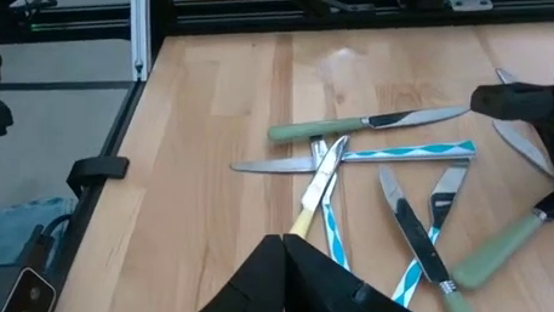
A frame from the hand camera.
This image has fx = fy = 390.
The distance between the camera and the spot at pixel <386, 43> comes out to 52.8 centimetres.
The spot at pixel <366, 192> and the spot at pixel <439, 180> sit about 6.7 centimetres from each other.
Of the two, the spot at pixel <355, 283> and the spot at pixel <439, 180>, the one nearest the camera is the spot at pixel <355, 283>.
